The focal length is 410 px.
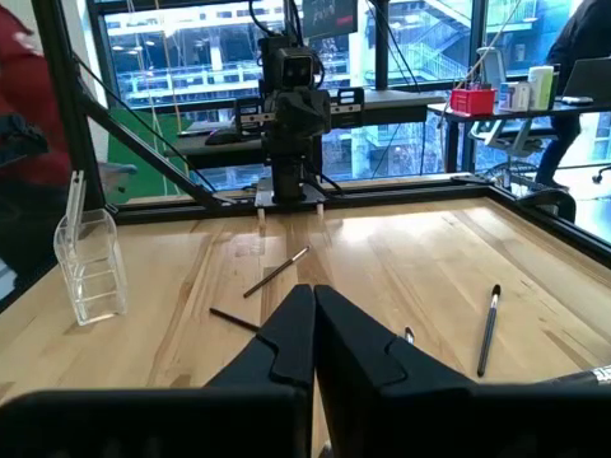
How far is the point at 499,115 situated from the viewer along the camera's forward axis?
2291 mm

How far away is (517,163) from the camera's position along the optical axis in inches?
126.14

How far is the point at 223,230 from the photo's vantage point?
27.24 inches

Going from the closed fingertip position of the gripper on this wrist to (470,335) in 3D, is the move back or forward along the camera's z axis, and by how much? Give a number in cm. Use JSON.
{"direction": "forward", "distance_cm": 28.4}

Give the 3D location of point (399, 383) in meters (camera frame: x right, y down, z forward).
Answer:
(0.013, 0.022, 0.059)

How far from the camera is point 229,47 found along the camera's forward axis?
3.29 meters

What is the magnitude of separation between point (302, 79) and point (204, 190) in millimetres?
286

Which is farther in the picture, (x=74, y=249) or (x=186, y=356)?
(x=74, y=249)

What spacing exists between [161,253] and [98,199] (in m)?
0.21

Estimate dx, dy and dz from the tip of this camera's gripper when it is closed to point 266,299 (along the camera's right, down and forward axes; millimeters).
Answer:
(-49, 63, 363)

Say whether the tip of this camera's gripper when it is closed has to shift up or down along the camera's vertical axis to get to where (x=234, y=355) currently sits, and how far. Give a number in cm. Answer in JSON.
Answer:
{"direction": "down", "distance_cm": 10.0}

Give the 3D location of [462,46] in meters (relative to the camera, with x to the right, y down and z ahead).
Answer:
(1.306, -1.524, 3.487)

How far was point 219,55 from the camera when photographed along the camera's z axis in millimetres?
3300

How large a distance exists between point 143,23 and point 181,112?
0.74m

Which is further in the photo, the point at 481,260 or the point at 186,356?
the point at 481,260

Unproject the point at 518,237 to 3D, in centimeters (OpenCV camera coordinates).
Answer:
(30.3, 1.2, 60.2)

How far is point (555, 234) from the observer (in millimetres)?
596

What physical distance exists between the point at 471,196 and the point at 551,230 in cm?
18.9

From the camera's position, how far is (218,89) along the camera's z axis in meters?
3.38

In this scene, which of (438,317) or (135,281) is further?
(135,281)

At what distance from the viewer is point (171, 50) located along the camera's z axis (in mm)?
3259

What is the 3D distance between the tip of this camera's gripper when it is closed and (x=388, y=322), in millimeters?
328

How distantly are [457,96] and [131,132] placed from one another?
2.21m

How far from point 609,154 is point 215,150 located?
12.257 ft

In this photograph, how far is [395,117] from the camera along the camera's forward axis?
1169 millimetres

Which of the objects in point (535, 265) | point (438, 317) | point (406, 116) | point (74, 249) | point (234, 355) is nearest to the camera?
point (234, 355)

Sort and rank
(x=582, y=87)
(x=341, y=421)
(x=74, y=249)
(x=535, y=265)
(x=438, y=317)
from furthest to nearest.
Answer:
1. (x=582, y=87)
2. (x=535, y=265)
3. (x=74, y=249)
4. (x=438, y=317)
5. (x=341, y=421)
